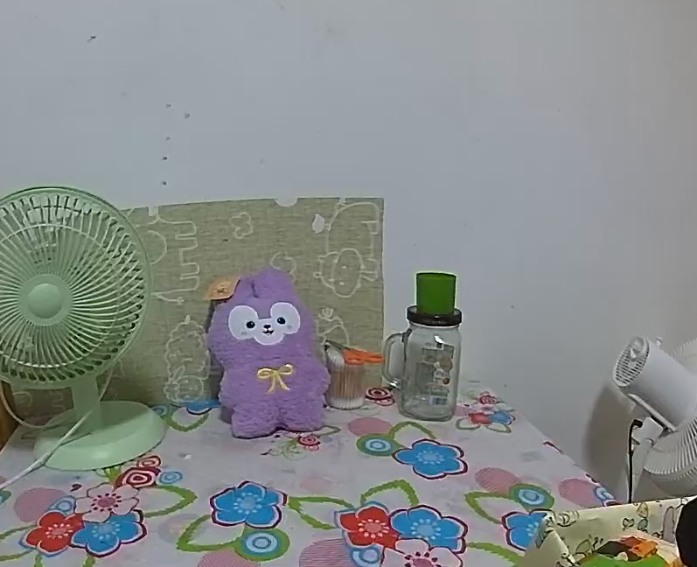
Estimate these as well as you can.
Q: How far is point <661, 258> located from point <528, 108>?
A. 39.6 centimetres
B. 80.1 centimetres
A: A
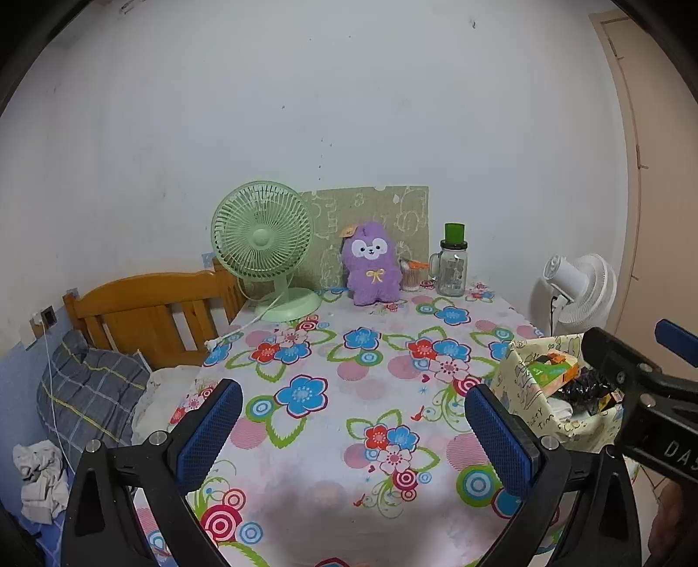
Q: How far is point <433, 254> located from point <443, 406>?
A. 28.3 centimetres
B. 49.6 centimetres
C. 86.9 centimetres
A: B
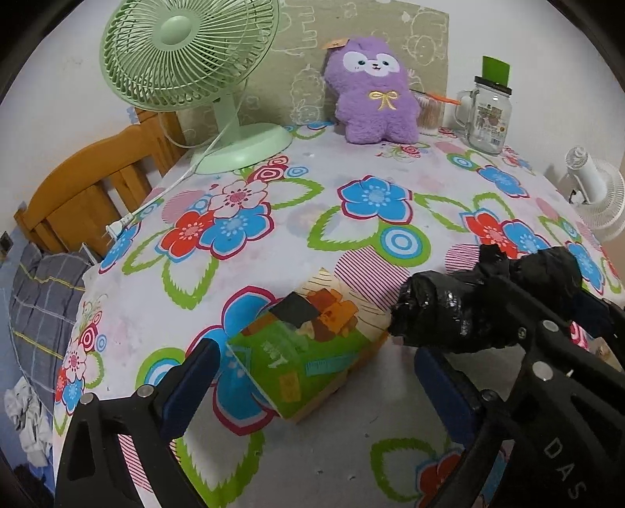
Q: How far is point <404, 229> located from point <356, 177>?
A. 23.0 centimetres
B. 9.5 centimetres
C. 14.8 centimetres
A: B
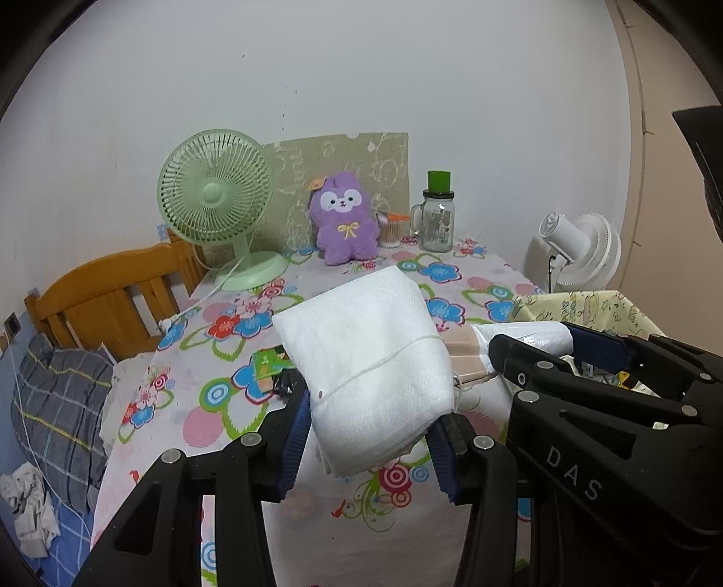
Q: How far is point <293, 105> located from point <378, 128>?
A. 10.0 centimetres
B. 14.6 centimetres
C. 21.5 centimetres
D. 31.6 centimetres
A: C
